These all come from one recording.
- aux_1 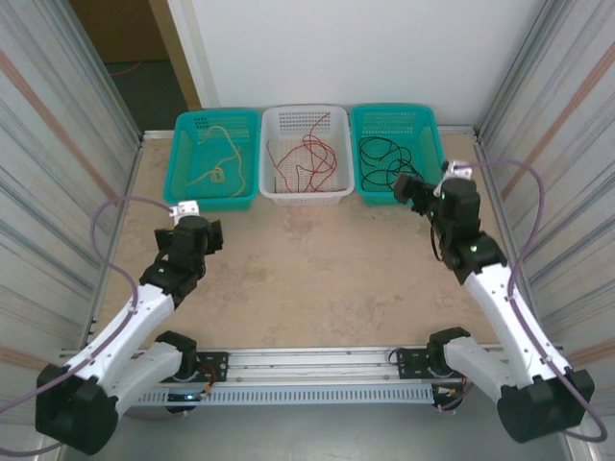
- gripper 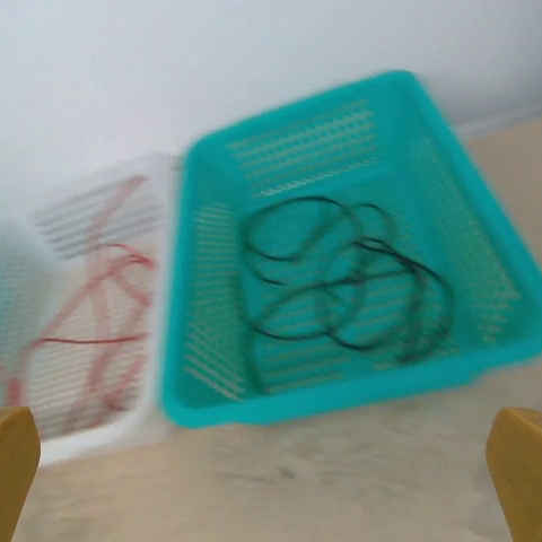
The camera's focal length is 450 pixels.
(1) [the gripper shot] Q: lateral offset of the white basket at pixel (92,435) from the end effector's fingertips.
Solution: It comes to 0.118 m to the left.
